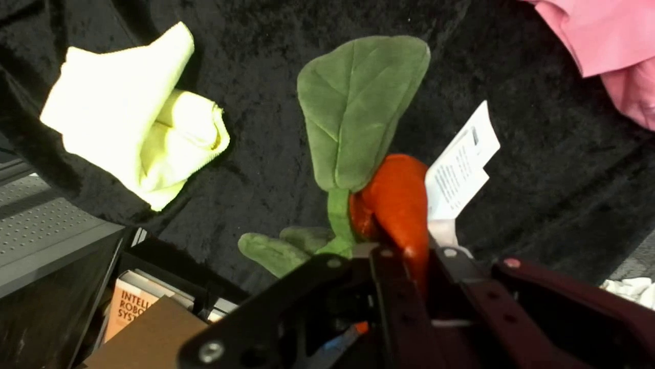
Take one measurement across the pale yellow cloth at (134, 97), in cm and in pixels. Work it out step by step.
True span ≈ 15.0 cm
Endpoints: (91, 52), (201, 167)
Span in pixels = sqrt((201 - 91)^2 + (167 - 52)^2) = 159 px
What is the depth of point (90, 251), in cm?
117.1
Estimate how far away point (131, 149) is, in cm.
31.1
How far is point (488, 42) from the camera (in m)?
0.28
